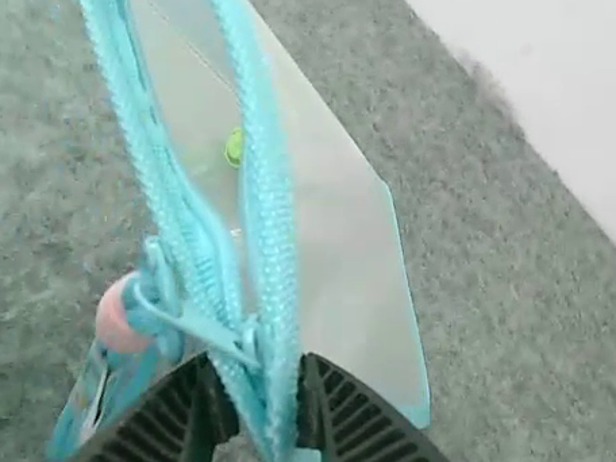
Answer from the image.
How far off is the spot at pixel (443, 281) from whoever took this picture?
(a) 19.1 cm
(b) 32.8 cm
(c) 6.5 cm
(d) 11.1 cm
(b) 32.8 cm
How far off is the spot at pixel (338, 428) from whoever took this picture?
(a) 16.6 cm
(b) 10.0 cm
(b) 10.0 cm
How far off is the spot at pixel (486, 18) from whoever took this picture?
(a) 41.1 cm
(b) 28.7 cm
(a) 41.1 cm
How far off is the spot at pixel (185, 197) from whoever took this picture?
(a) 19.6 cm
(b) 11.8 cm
(b) 11.8 cm
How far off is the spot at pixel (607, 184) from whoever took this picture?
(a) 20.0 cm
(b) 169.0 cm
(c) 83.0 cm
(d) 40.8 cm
(d) 40.8 cm
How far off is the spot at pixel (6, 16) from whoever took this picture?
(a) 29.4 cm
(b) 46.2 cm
(a) 29.4 cm
